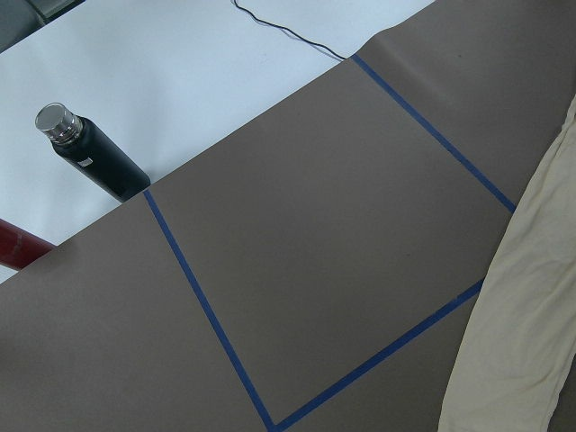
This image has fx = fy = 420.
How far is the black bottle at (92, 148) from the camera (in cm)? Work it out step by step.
Actual span ≈ 6.8 cm
Edge pixels: (76, 166), (106, 135)
Span in pixels = √((106 − 76)² + (166 − 135)²) = 43 px
Distance from the camera = focal length × actual span ÷ span in pixels = 420 × 6.8 ÷ 43 = 66.4 cm
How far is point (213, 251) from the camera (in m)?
0.596
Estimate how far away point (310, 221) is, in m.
0.585
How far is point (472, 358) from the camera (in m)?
0.477
